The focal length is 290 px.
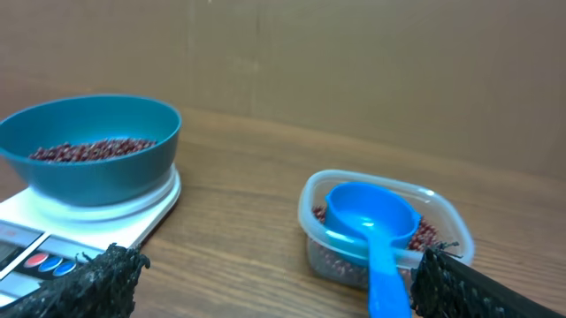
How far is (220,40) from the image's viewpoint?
57.2cm

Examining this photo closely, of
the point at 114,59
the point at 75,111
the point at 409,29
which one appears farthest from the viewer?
the point at 114,59

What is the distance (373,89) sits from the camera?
0.56 m

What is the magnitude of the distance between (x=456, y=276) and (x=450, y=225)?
251mm

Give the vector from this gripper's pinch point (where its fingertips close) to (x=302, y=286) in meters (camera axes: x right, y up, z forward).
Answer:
(0.022, -0.091, 0.183)

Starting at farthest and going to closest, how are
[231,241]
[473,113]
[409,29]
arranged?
[473,113], [409,29], [231,241]

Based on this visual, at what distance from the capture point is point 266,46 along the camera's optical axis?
1.837ft

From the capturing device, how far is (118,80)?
0.66m

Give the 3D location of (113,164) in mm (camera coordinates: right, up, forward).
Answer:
(-146, -6, 249)

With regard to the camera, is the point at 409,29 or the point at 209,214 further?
the point at 409,29

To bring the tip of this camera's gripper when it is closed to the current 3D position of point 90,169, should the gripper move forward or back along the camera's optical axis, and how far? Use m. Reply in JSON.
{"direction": "forward", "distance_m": 0.145}

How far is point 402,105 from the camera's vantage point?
562 mm

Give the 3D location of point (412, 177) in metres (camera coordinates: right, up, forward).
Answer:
(0.226, -0.035, 0.490)

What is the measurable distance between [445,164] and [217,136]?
43.5 centimetres

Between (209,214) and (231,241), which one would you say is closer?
(231,241)

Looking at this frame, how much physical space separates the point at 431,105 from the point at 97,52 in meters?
0.71

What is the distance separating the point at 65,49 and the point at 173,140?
0.55m

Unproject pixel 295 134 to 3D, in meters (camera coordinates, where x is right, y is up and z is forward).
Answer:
(0.031, 0.046, 0.582)

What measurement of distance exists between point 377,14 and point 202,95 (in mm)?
385

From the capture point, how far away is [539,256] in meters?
0.36

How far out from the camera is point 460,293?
0.243 ft

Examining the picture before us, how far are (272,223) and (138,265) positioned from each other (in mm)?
262

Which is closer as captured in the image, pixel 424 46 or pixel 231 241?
pixel 231 241

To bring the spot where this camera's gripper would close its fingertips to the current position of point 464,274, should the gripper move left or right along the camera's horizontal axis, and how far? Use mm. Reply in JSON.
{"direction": "right", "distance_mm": 48}

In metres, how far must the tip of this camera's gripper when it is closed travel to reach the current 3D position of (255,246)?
0.23

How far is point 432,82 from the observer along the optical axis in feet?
1.75

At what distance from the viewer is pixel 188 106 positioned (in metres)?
0.64
